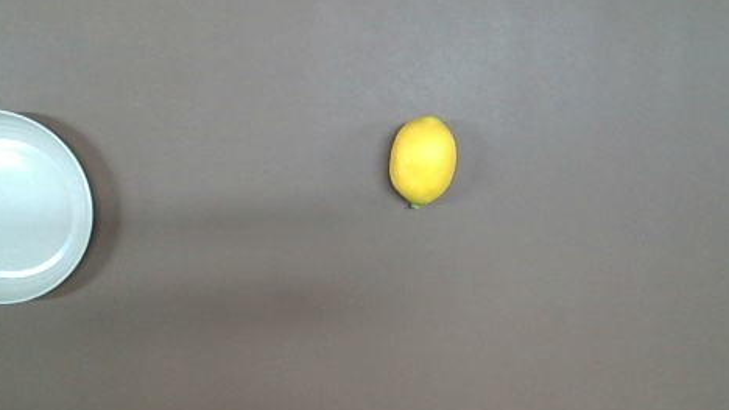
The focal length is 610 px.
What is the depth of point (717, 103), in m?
0.626
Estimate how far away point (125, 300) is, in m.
0.645
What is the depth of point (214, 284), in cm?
64.4
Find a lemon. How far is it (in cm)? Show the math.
Position in the image: (422, 150)
Edges: (422, 117), (422, 205)
Size in pixels = 205 − 117 = 88 px
Real size ≈ 8.4 cm
Distance = focal length × real size / size in pixels = 610 × 8.4 / 88 = 58.2 cm
